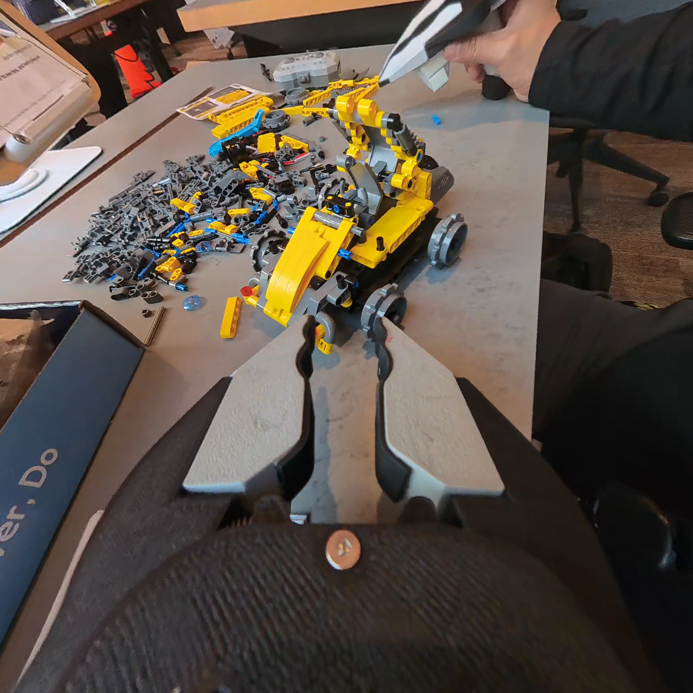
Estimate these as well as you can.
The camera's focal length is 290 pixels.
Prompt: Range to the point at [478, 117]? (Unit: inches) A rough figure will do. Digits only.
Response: 14

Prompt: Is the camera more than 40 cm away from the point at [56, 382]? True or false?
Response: False.

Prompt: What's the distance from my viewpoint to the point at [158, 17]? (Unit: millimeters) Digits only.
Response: 1588

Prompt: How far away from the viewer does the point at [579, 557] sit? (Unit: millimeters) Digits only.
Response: 52

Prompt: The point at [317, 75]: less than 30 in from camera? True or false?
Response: True.

